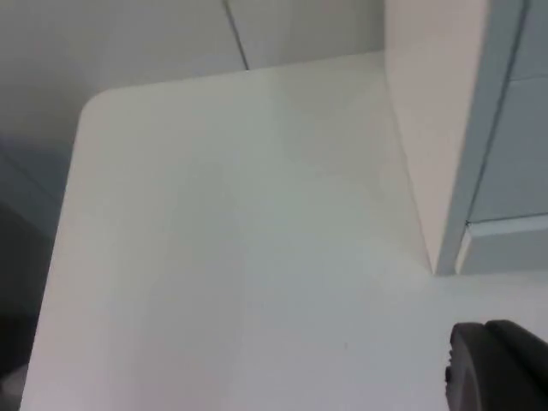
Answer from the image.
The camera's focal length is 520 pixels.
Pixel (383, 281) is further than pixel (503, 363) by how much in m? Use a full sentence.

Measured from the camera, pixel (383, 281) sits behind pixel (503, 363) by 0.393 m.

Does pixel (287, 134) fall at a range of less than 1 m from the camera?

Yes.

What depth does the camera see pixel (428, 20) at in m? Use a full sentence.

Pixel (428, 20) is at a depth of 0.332 m.

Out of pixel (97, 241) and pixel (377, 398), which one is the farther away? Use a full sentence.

As for pixel (97, 241) and pixel (377, 398), the farther away is pixel (97, 241).

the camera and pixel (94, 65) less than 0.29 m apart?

No.

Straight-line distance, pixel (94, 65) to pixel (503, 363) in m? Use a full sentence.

Measured in 3D, the distance from pixel (94, 65) to pixel (503, 363) is 0.629 m.

